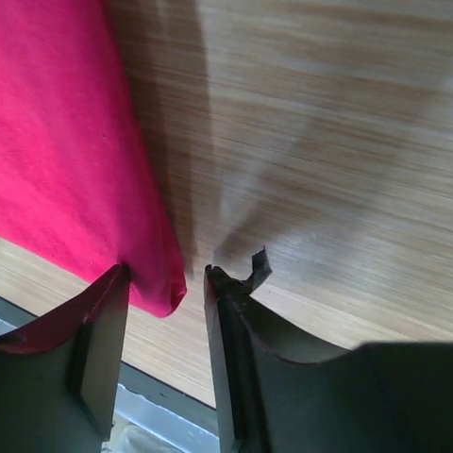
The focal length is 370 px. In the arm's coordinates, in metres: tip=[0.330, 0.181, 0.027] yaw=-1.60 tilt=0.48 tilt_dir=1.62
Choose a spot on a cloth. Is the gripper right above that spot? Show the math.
Cloth: at (4, 129)
Where the gripper would land: (165, 270)
Error right in the image ~ -0.068 m
Error up in the image ~ 0.043 m
Image right, in the arm's axes = (cos(yaw), sin(yaw)) = (cos(-1.60), sin(-1.60)) = (-0.029, -1.000)
Image up, in the arm's axes = (-sin(yaw), cos(yaw)) = (1.000, -0.029)
Move = error right * image right + error up * image up = -0.068 * (-0.029, -1.000) + 0.043 * (1.000, -0.029) = (0.045, 0.067) m
Goal = tip + move = (0.330, 0.181) + (0.045, 0.067) = (0.375, 0.248) m
Length of the move = sqrt(0.045**2 + 0.067**2) = 0.081 m
Lined up (within 0.02 m)? 0.081 >= 0.02, so no
